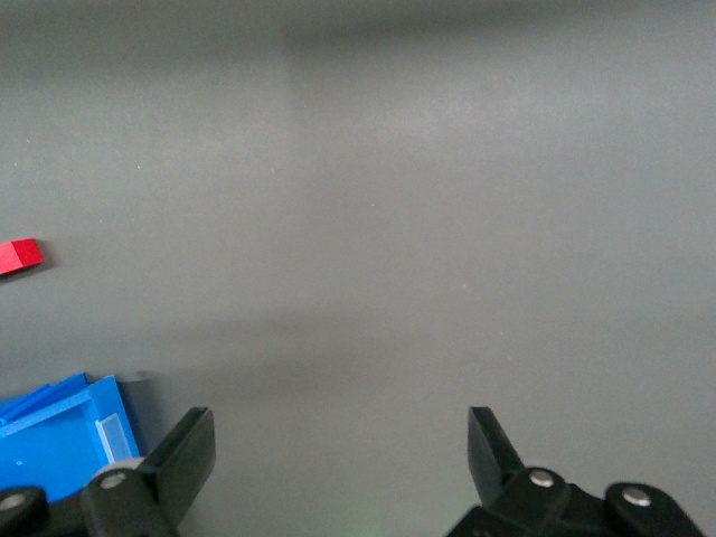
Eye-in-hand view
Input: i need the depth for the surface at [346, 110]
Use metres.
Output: 0.539
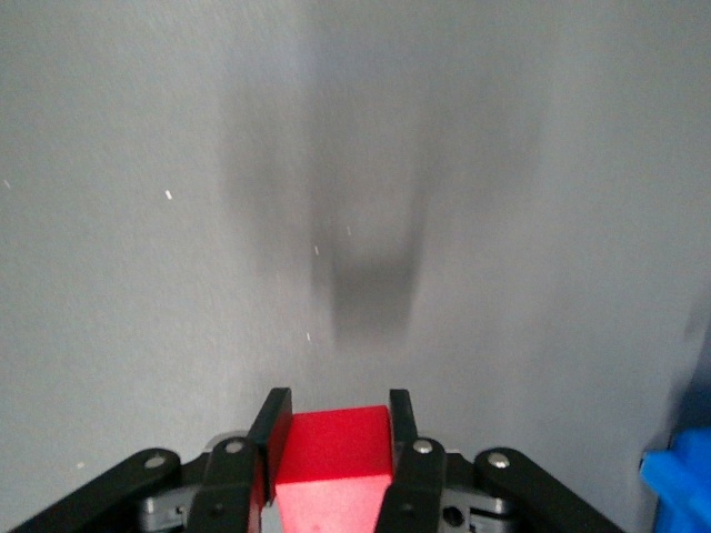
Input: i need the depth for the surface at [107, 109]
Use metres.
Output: 0.177
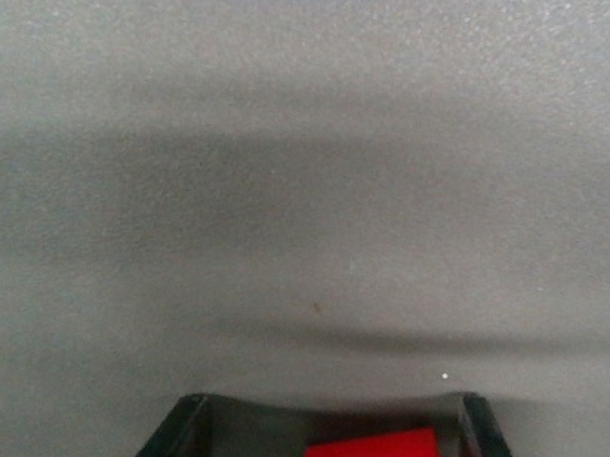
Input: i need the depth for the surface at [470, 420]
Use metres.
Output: 0.136
